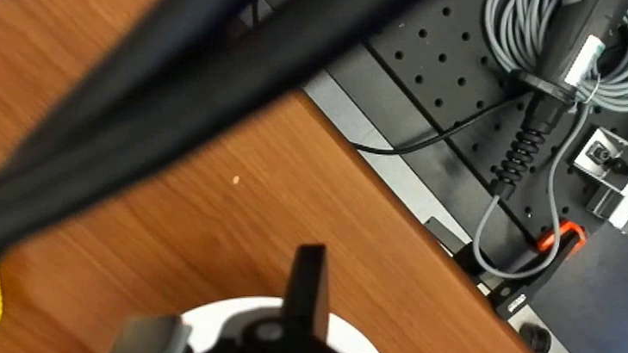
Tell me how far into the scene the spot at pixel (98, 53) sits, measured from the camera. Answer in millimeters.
About 439 millimeters.

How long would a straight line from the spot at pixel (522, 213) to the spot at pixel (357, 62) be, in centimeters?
About 19.3 centimeters.

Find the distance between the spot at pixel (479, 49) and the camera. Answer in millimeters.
About 488 millimeters.

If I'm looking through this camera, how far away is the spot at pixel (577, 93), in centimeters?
About 48.7 centimeters.

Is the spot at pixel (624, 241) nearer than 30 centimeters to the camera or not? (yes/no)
No.

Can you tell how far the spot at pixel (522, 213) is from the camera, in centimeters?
About 52.9 centimeters.

